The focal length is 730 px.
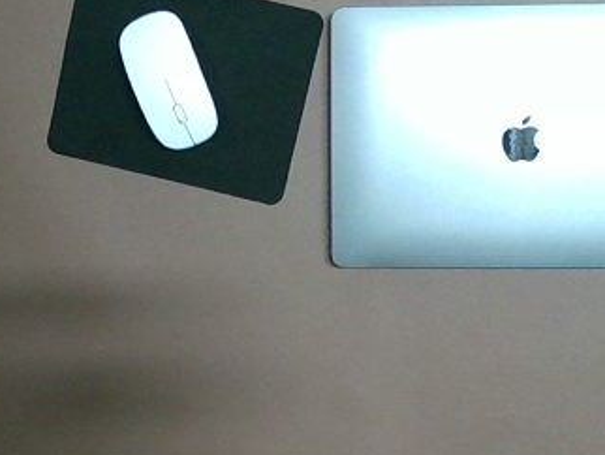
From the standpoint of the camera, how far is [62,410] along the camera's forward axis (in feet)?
2.112

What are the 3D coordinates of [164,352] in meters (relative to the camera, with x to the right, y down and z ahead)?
(-0.121, 0.109, 0.634)

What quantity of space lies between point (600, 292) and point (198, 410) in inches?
14.07

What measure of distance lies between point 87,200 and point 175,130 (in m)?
0.102

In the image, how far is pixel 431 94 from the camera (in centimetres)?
59.4

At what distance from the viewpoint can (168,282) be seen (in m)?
0.627

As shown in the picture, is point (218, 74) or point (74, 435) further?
point (74, 435)

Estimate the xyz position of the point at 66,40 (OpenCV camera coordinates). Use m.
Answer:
(-0.199, -0.158, 0.609)

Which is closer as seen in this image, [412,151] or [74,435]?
[412,151]

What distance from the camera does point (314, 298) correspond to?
623 mm

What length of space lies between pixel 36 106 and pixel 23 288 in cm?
16.0

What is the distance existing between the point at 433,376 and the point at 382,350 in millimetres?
49

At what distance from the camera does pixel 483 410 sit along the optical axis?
0.627 m

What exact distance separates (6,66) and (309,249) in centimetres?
30.1

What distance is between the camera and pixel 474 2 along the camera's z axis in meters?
0.592

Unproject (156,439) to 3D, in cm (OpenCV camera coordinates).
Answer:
(-13.0, 18.8, 64.2)

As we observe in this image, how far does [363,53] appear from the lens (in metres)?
0.593

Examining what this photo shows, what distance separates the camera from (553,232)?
1.976 feet

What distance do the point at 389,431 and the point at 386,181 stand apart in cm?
21.7

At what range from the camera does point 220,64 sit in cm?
60.5
